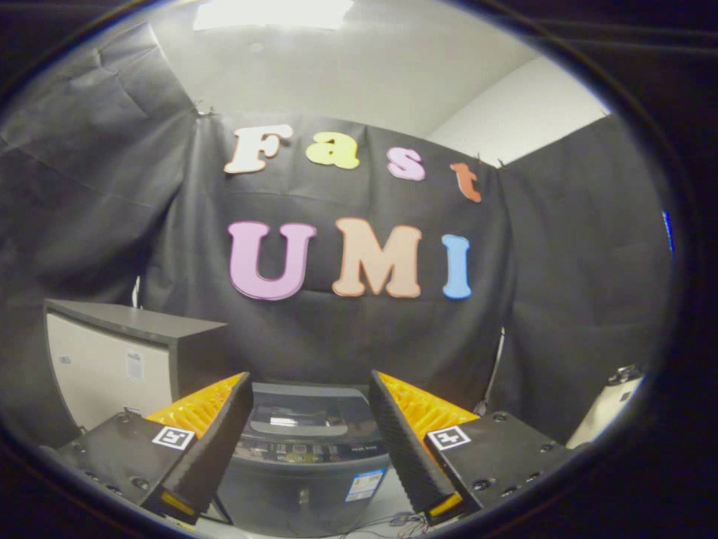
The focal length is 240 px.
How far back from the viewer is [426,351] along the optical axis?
837mm

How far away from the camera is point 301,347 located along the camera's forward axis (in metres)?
0.729

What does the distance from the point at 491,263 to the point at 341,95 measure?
1931mm

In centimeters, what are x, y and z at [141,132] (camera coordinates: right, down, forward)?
(-79.3, -64.0, 50.4)

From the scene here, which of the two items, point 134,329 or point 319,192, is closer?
point 134,329

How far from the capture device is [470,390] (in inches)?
34.18

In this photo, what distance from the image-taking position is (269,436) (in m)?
0.344

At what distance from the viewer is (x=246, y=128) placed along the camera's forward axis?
2.765 ft

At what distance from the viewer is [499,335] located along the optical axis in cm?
95.0

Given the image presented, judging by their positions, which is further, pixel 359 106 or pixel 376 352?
pixel 359 106

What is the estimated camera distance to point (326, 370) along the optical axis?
0.736 meters

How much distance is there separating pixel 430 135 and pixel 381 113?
593 millimetres

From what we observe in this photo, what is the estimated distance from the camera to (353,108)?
5.809ft

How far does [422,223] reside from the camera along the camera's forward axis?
925 millimetres

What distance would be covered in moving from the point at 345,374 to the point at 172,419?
763 mm

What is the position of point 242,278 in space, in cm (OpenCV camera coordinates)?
(-36.8, 3.2, 71.8)

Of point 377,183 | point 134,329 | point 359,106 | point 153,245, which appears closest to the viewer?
point 134,329

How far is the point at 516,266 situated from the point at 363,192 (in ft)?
2.535

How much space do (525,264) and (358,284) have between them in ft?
2.507

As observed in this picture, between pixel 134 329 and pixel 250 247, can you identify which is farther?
pixel 250 247

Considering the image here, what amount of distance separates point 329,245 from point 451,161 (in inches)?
32.72

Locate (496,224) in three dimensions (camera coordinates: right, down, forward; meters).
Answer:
(0.671, -0.250, 1.029)

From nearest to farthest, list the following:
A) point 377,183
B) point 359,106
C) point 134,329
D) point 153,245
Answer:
point 134,329 → point 153,245 → point 377,183 → point 359,106
